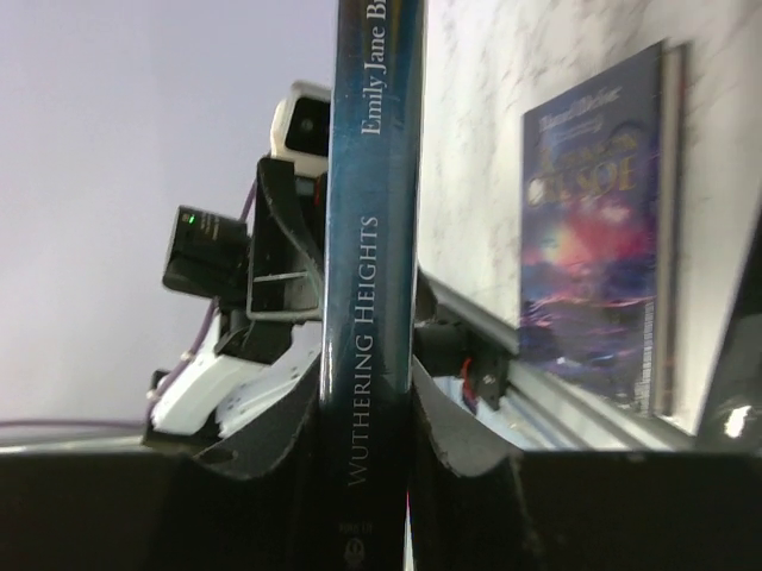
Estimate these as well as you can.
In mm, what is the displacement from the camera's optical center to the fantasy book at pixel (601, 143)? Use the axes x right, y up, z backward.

(146, 94, -303)

